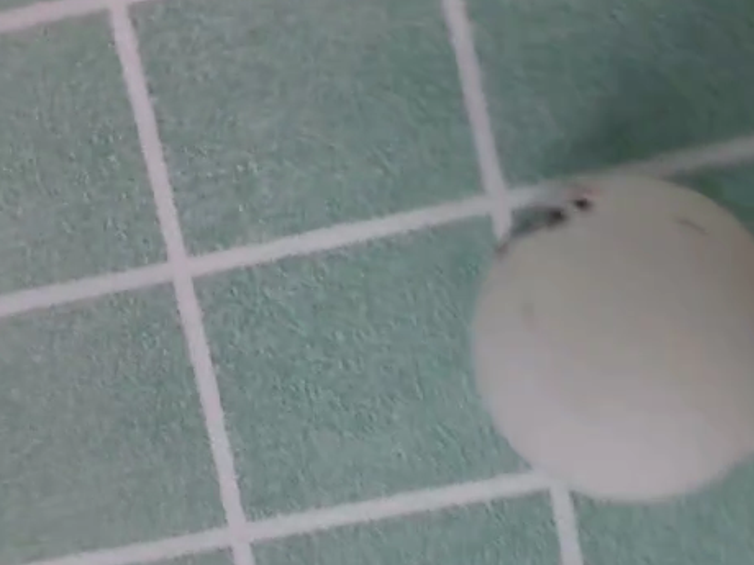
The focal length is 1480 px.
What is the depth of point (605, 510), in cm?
20.9
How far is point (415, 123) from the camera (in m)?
0.208
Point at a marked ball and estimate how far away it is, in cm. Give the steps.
Position in the image: (631, 338)
Endpoints: (553, 477), (717, 204)
Size in pixels = sqrt((717 - 553)**2 + (477 - 204)**2) = 318 px
True size ~ 4.0 cm
Depth = focal length * true size / size in pixels = 1480 * 4.0 / 318 = 18.6 cm
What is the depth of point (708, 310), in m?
0.178
